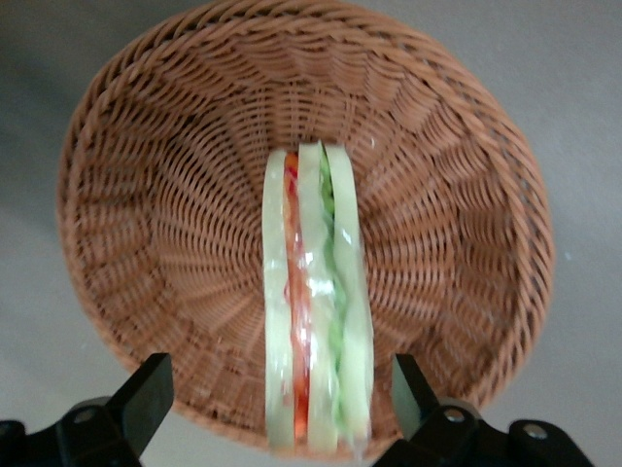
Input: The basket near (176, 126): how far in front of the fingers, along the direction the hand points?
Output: 3.7 inches
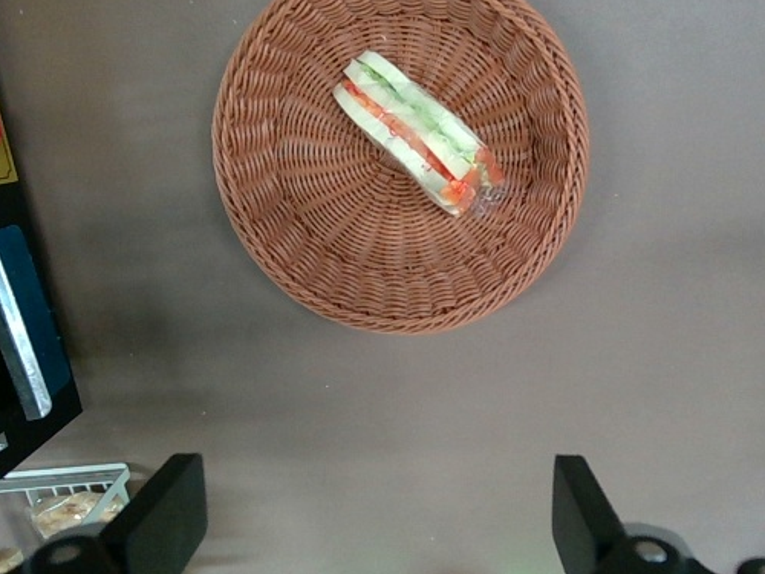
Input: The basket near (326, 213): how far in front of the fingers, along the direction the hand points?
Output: 14.5 inches
